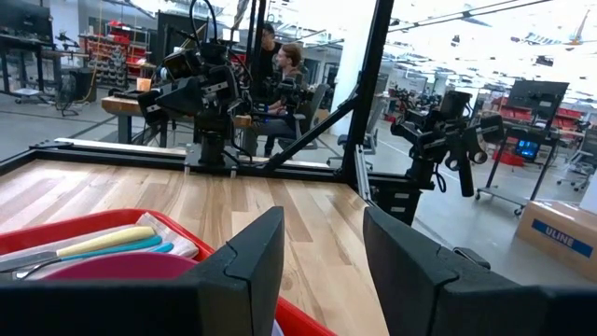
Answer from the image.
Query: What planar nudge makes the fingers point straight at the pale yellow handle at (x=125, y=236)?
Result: left by 246 mm, then down by 165 mm
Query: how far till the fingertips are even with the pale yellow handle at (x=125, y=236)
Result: approx. 252 mm
